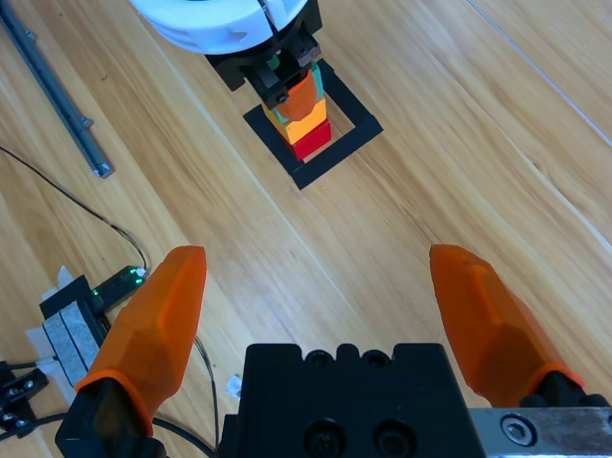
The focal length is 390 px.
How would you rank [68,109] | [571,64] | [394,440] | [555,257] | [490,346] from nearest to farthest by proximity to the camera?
1. [394,440]
2. [490,346]
3. [555,257]
4. [571,64]
5. [68,109]

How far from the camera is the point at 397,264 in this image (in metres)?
0.363

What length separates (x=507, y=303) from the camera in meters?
0.106

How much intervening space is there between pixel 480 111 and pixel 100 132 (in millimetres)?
394

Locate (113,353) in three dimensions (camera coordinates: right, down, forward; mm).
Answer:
(-44, 29, 88)

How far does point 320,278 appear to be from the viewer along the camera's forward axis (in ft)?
1.206

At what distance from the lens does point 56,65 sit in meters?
0.440

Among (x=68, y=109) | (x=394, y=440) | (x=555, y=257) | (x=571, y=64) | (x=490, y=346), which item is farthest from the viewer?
(x=68, y=109)

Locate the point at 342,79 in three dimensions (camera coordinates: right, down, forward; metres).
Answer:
(0.038, -0.152, 0.402)

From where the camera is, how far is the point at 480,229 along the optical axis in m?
0.361

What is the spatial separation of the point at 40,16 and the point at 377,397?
1.880 feet

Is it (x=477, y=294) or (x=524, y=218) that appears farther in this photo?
(x=524, y=218)

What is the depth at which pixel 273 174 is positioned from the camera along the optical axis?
391 millimetres

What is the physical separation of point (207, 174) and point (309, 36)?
0.215 meters

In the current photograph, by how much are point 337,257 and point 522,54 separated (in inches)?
10.74

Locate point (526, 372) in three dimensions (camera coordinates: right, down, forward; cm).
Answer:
(5.5, 3.6, 9.6)

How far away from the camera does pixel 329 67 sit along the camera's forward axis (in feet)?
1.331

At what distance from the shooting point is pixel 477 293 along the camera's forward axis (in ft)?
0.368

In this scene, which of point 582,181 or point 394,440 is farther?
point 582,181

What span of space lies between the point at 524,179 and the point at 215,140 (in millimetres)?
304

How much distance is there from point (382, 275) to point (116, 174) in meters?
0.292

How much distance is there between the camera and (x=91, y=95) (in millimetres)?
428
